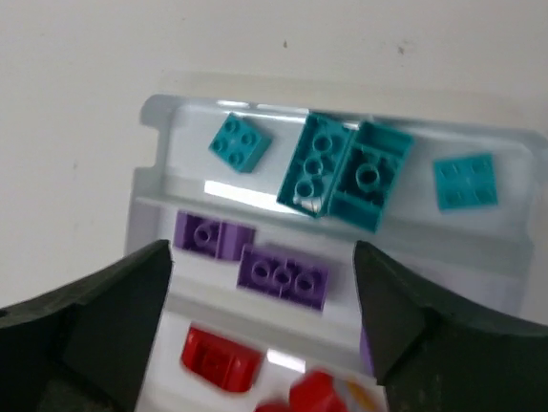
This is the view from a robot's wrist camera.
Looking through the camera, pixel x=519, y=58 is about 22 centimeters away.
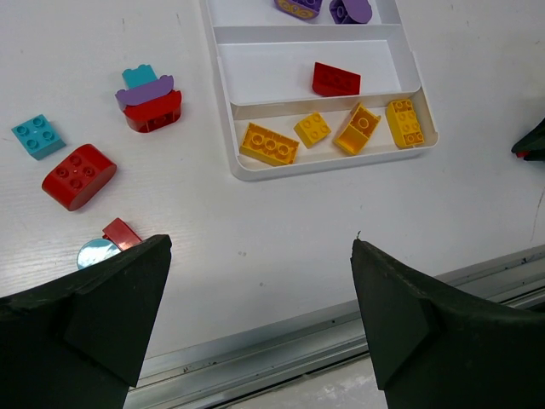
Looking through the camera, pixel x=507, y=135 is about 52 centimeters away.
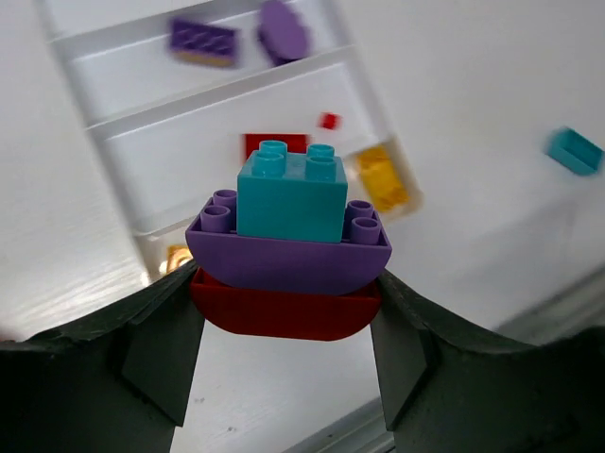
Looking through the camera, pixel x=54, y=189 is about 33 centimeters away.
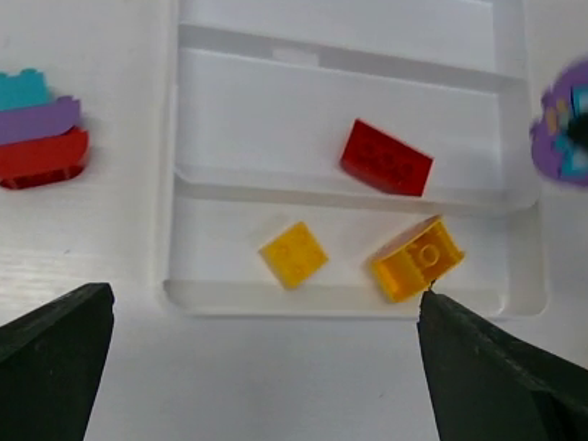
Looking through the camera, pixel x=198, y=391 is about 35 centimeters away.
